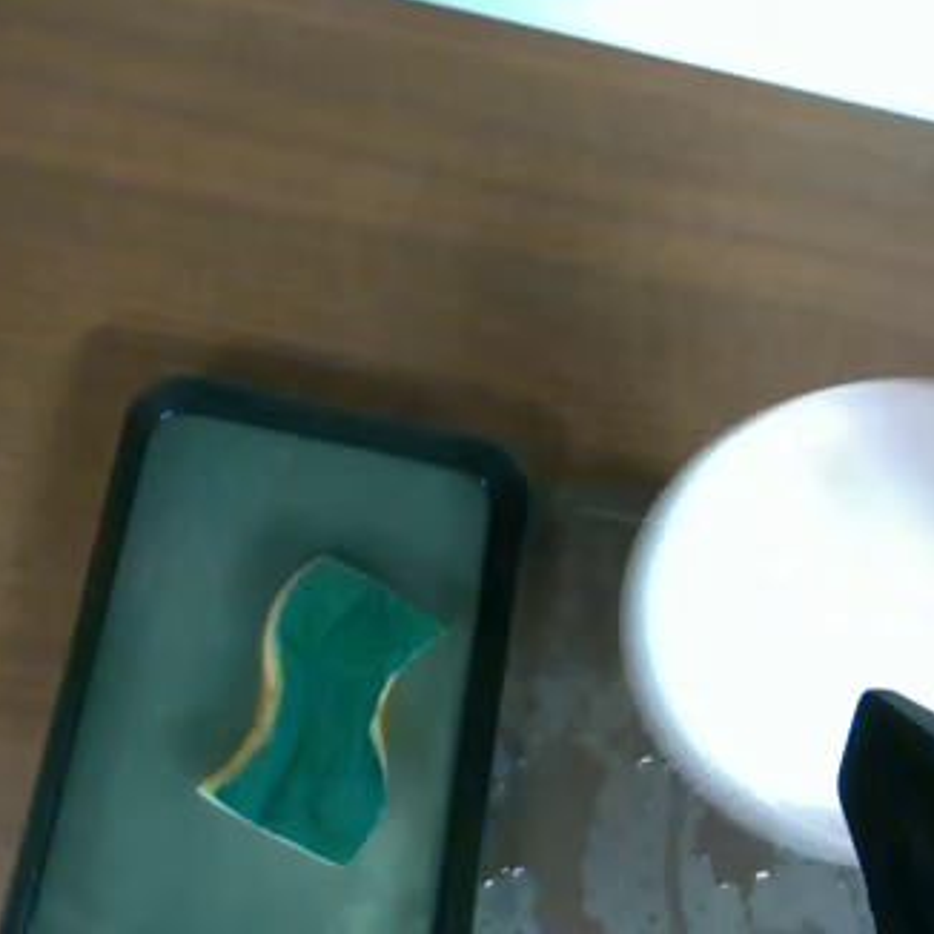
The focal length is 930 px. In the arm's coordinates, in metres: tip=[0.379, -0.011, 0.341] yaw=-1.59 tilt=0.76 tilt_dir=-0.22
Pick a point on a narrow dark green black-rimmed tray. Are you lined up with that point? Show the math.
Narrow dark green black-rimmed tray: at (265, 479)
Going straight down, the gripper lands at: (240, 701)
Gap right in the picture: about 0.006 m
Gap up in the picture: about 0.103 m
Picture right, in the arm's axes = (cos(yaw), sin(yaw)) = (cos(-1.59), sin(-1.59)) = (-0.019, -1.000)
Picture up, in the arm's axes = (-sin(yaw), cos(yaw)) = (1.000, -0.019)
Move = gap right * picture right + gap up * picture up = 0.006 * (-0.019, -1.000) + 0.103 * (1.000, -0.019) = (0.103, -0.008) m
Target = tip + move = (0.379, -0.011) + (0.103, -0.008) = (0.482, -0.019) m
Length of the move = sqrt(0.103^2 + (-0.008)^2) = 0.103 m
Lined up (within 0.02 m)? 0.103 >= 0.02, so no
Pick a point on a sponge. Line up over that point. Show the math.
Sponge: at (296, 786)
Going straight down, the gripper lands at: (240, 701)
Gap right in the picture: about 0.024 m
Gap up in the picture: about -0.034 m
Picture right, in the arm's axes = (cos(yaw), sin(yaw)) = (cos(-1.59), sin(-1.59)) = (-0.019, -1.000)
Picture up, in the arm's axes = (-sin(yaw), cos(yaw)) = (1.000, -0.019)
Move = gap right * picture right + gap up * picture up = 0.024 * (-0.019, -1.000) + (-0.034) * (1.000, -0.019) = (-0.034, -0.023) m
Target = tip + move = (0.379, -0.011) + (-0.034, -0.023) = (0.345, -0.034) m
Length of the move = sqrt((-0.034)^2 + (-0.023)^2) = 0.041 m
Already lined up (within 0.02 m)? 0.041 >= 0.02, so no
